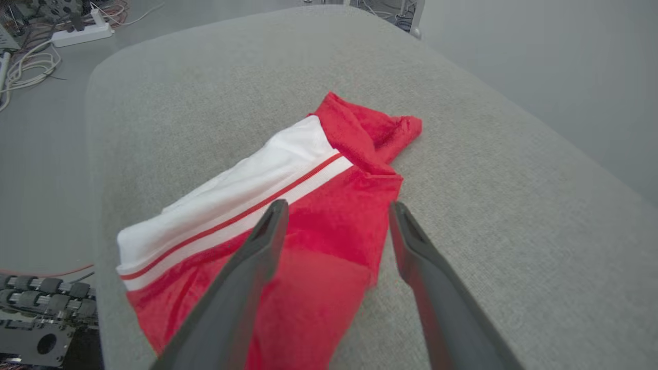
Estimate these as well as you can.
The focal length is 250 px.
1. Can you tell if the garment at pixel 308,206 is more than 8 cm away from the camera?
Yes
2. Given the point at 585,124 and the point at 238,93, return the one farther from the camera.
Of the point at 585,124 and the point at 238,93, the more remote from the camera is the point at 585,124.
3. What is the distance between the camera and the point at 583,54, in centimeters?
Seen from the camera, the point at 583,54 lies at a depth of 39.3 cm.
